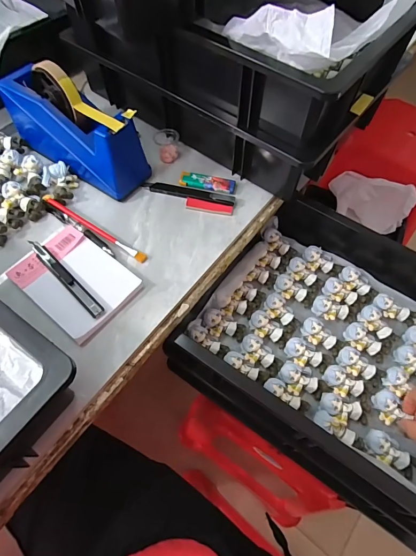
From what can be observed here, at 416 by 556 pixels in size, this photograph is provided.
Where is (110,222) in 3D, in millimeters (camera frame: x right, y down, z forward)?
(-129, -73, 447)

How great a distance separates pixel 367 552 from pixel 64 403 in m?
0.934

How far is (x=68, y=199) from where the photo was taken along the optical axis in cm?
45.8

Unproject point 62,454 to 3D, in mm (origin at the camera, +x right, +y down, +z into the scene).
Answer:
(-141, 170, 329)

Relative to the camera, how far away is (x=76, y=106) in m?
0.412

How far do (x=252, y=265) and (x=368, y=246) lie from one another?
0.200 metres

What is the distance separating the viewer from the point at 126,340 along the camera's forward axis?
36.7 centimetres

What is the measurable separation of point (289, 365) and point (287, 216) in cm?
25.6

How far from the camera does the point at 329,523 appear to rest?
88.3cm

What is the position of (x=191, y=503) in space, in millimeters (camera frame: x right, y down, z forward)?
(-21, 294, 443)

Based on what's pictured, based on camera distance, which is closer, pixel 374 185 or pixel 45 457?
pixel 45 457

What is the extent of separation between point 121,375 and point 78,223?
0.665 feet

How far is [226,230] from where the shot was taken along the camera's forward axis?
0.443m

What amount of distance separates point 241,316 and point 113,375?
0.225 m

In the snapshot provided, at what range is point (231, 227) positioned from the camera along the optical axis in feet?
1.463

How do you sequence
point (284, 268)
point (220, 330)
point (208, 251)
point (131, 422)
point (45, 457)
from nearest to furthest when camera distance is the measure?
point (45, 457)
point (208, 251)
point (220, 330)
point (284, 268)
point (131, 422)

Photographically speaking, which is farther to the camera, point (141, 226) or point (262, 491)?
point (262, 491)

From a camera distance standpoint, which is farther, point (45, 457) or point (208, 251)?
point (208, 251)

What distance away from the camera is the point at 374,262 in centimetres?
56.4

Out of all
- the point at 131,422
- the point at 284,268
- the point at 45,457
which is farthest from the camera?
the point at 131,422

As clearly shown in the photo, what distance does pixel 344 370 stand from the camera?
1.517ft

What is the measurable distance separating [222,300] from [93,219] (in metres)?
0.211

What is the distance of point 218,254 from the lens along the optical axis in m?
0.425
